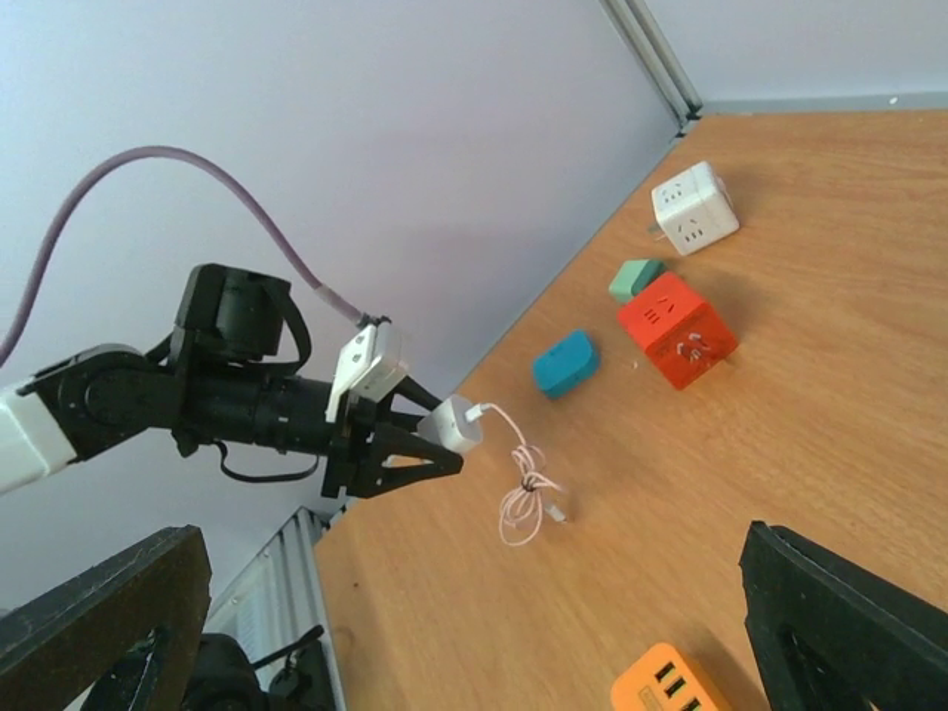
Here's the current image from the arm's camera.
Question: Should a person facing the camera turn right to look at the red cube socket?
A) yes
B) no
Answer: B) no

Question: If the camera focused exactly on the orange power strip, would the white plug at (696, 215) be blurred because it lies in front of the focus or behind the focus?
A) behind the focus
B) in front of the focus
Answer: A) behind the focus

Question: If the white plug were pushed directly away from the centre of the photo, which way would it move in the image, right or left?
A) left
B) right
Answer: B) right

Question: Dragging both straight at the camera, does the orange power strip reach it before the white plug?
A) no
B) yes
Answer: B) yes

